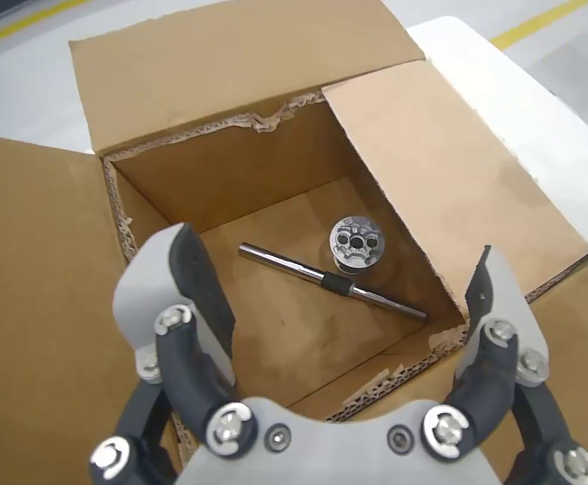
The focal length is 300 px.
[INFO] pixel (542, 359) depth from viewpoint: 2.7 in
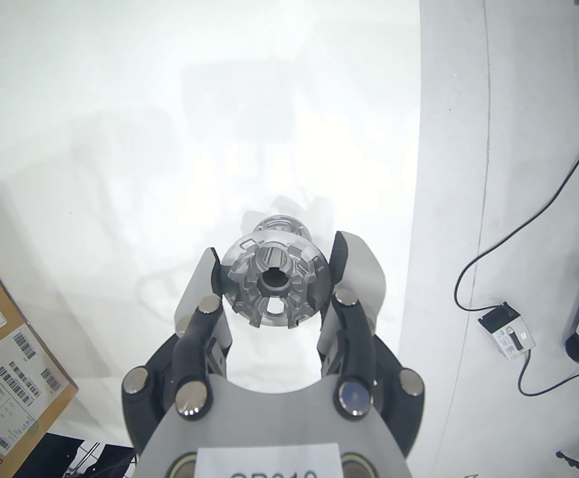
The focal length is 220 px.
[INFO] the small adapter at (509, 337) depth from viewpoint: 30.8 in
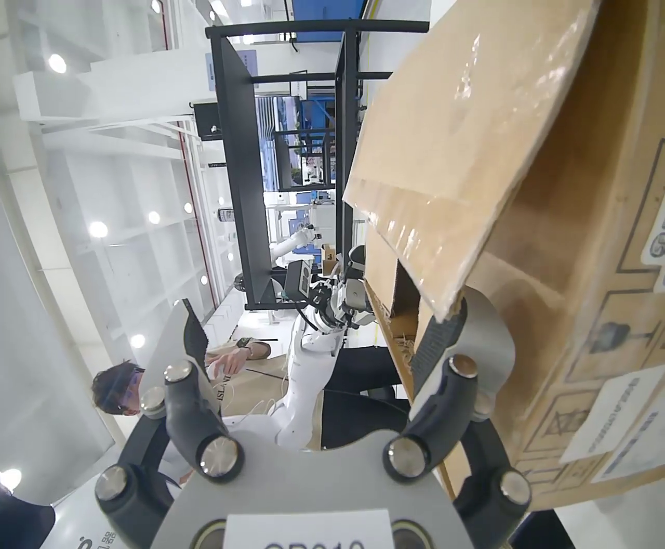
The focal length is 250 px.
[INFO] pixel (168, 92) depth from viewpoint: 128.4 in
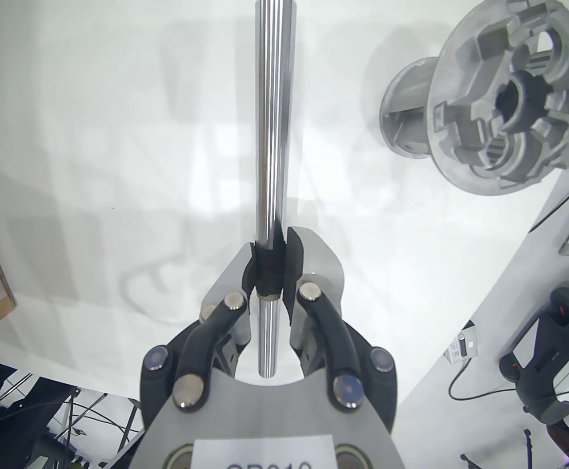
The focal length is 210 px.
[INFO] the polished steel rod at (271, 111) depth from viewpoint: 3.2 in
